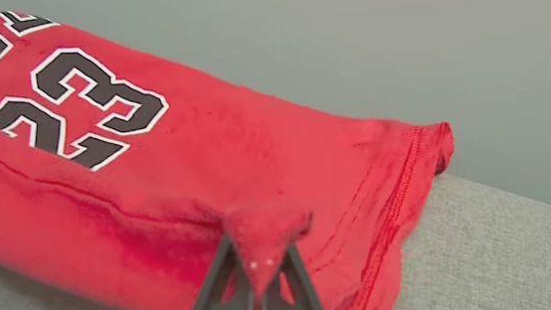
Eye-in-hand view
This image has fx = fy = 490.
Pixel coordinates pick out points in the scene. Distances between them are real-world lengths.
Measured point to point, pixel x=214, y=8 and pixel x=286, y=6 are 78 mm apart.
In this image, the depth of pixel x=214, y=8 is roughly 495 mm.
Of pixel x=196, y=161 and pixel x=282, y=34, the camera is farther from pixel x=282, y=34.
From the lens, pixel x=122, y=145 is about 255 mm away.
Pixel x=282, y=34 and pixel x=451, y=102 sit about 169 mm from each other.
